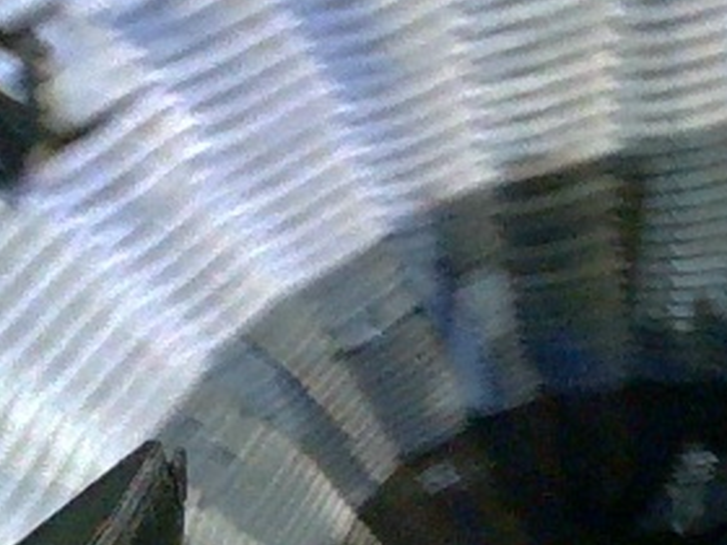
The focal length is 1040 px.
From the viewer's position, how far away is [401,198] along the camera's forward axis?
0.949 ft

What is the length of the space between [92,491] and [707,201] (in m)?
0.243

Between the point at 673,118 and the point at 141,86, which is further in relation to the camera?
the point at 673,118

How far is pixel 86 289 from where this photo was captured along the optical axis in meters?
0.247

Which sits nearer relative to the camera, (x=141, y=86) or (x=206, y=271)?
(x=141, y=86)

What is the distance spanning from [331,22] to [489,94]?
55 mm

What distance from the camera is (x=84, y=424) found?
25.7 cm

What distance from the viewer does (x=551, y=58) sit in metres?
0.263

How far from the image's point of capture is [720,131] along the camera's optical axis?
0.280 meters

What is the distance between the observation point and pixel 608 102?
10.80 inches

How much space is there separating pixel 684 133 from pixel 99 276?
15.8cm

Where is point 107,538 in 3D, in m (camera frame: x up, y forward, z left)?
(-0.022, 0.089, 0.021)

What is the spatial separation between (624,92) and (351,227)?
0.273ft

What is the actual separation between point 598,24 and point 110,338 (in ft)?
0.469

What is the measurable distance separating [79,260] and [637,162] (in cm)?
15.1

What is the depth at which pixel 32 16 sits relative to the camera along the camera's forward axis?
0.654 feet

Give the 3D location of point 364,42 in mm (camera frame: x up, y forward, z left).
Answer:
(54, 241, -1)

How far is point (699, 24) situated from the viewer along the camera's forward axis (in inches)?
10.07

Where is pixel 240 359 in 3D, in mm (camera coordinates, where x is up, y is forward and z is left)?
(-24, 296, 33)

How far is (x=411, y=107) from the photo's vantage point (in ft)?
0.865
